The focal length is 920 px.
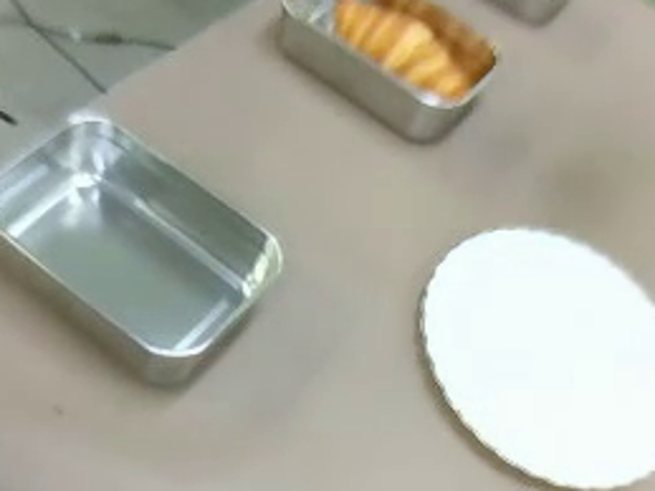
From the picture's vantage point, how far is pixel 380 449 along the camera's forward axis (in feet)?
1.959

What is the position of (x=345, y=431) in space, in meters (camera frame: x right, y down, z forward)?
(0.013, 0.122, 0.597)

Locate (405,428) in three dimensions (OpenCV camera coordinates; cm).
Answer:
(5.4, 12.3, 61.2)

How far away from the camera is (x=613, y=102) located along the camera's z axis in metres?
0.919

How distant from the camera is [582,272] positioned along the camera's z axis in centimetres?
73.6

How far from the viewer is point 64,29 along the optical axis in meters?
2.047

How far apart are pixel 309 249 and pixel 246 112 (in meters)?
0.142

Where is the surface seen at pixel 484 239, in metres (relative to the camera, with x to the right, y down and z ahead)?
(0.124, -0.006, 0.718)

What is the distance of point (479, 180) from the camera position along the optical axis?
2.570ft

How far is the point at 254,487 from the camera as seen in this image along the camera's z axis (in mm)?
555

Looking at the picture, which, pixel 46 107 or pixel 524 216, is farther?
pixel 46 107

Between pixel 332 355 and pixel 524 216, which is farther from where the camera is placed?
pixel 524 216

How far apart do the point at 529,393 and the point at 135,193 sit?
0.315 metres

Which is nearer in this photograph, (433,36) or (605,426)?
(605,426)

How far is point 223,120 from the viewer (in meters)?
0.739

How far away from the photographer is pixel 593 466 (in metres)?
0.622

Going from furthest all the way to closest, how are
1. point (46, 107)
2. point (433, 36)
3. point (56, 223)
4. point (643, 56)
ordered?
1. point (46, 107)
2. point (643, 56)
3. point (433, 36)
4. point (56, 223)

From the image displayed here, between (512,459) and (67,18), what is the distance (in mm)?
1775

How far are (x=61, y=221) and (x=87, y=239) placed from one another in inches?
0.87

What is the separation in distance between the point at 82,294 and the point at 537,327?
34.4 centimetres

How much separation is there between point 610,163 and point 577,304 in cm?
20.1

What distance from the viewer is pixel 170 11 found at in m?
2.185

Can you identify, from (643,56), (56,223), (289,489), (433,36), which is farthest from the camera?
(643,56)
